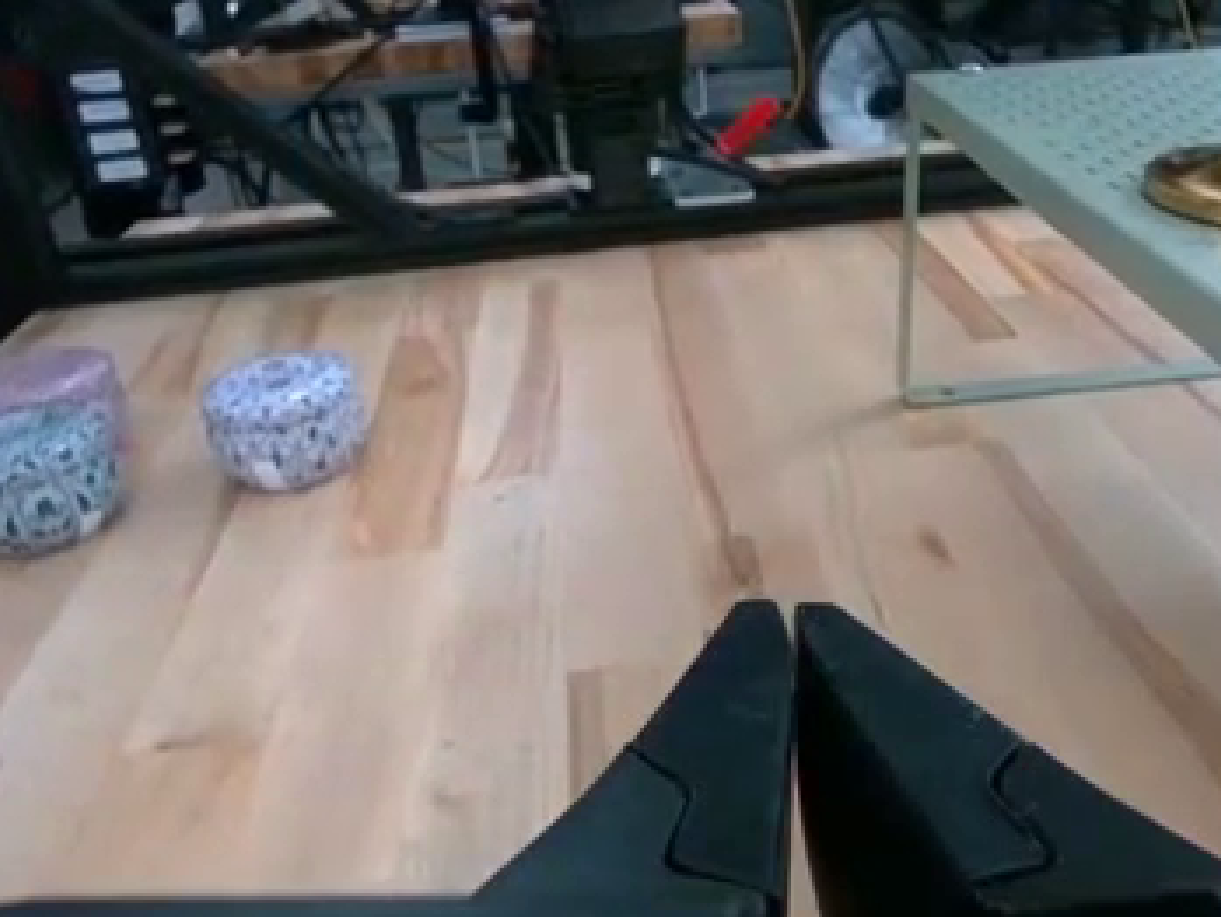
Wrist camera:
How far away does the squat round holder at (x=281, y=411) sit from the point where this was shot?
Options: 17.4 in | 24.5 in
17.4 in
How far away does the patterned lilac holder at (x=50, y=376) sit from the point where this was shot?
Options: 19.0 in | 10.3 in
19.0 in
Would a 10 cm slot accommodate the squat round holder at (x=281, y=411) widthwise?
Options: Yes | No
Yes
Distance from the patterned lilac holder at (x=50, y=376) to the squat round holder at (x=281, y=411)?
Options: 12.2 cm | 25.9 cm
12.2 cm
